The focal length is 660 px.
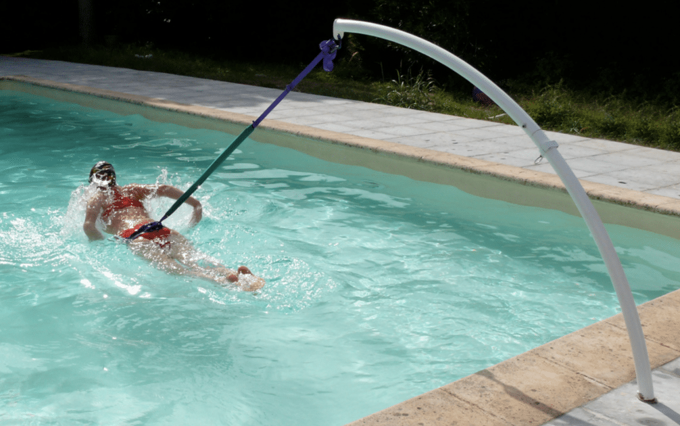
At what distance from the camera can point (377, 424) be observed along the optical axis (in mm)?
2562

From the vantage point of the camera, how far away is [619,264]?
265cm

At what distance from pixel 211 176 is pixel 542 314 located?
420 centimetres

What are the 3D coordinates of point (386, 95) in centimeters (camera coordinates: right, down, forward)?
(79, -199, 1124)

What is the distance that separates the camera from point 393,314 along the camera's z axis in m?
4.48

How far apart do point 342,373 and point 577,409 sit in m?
1.48

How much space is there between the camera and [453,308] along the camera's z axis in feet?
15.1

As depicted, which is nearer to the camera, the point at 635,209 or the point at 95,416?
the point at 95,416

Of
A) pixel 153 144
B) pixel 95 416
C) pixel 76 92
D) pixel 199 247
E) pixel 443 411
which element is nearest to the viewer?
pixel 443 411

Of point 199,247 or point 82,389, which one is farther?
point 199,247

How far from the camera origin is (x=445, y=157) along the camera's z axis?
712cm

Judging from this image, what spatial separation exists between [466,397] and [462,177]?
4280 mm

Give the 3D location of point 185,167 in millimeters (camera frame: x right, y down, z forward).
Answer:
(-1827, -540, 7821)

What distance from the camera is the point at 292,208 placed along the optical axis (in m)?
6.48

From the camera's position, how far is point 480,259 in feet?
17.6

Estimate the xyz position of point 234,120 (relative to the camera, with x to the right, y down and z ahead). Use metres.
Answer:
(-1.43, -1.26, 9.01)

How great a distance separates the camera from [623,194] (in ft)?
19.2

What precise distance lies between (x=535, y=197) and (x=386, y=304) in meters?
2.40

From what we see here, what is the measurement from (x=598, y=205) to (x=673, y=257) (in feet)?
2.75

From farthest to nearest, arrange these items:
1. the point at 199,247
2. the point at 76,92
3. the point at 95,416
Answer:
the point at 76,92 > the point at 199,247 > the point at 95,416

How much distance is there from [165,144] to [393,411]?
6984 mm

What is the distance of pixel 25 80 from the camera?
40.3ft

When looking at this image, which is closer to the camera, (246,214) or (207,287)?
(207,287)
